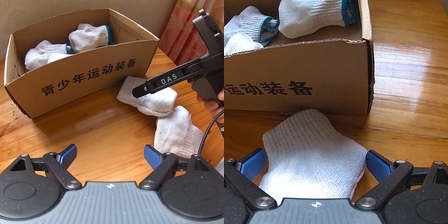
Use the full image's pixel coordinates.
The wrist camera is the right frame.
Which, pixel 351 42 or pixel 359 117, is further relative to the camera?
pixel 359 117

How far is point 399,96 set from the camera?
0.634 feet

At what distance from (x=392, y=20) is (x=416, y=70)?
4.14 inches

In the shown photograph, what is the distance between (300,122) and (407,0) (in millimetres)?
304

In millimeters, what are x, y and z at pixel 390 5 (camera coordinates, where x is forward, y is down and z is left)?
(264, -194, -105)

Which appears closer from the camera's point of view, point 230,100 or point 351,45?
point 351,45

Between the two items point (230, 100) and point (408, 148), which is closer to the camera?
point (408, 148)

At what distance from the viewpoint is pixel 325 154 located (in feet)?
0.446

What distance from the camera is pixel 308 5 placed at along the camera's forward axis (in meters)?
0.216

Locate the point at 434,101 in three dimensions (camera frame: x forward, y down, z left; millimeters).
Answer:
(183, -12, -118)

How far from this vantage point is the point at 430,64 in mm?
204

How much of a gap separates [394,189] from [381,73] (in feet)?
0.548

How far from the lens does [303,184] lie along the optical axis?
0.119 meters

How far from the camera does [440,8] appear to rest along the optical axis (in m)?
0.248

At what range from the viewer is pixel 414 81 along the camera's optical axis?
0.197 metres

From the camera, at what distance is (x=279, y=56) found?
4.40 inches

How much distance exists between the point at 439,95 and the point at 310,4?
0.703 feet
